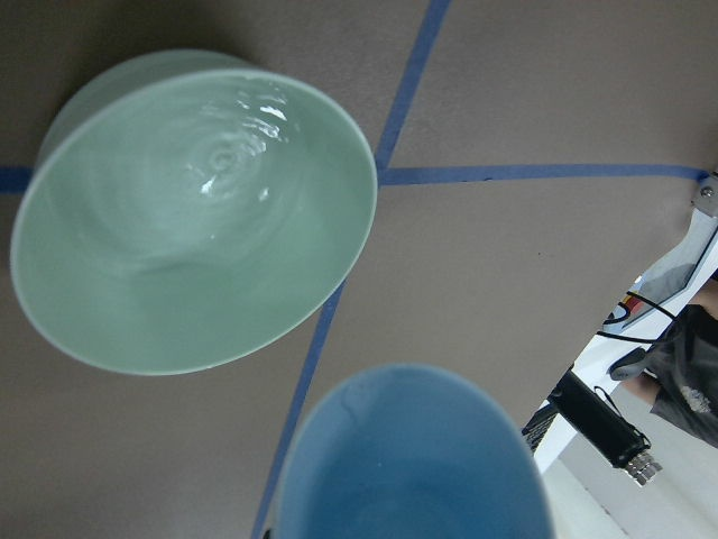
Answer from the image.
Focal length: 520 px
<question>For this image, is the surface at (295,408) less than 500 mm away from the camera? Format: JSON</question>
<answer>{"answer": true}</answer>
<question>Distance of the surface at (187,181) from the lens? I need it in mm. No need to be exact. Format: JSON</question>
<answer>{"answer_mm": 194}</answer>
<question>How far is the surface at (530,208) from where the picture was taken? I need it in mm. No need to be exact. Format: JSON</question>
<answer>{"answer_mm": 342}</answer>
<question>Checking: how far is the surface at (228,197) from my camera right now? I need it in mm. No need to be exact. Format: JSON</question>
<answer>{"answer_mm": 208}</answer>
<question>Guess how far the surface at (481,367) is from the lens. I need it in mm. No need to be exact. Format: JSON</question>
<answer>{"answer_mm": 479}</answer>
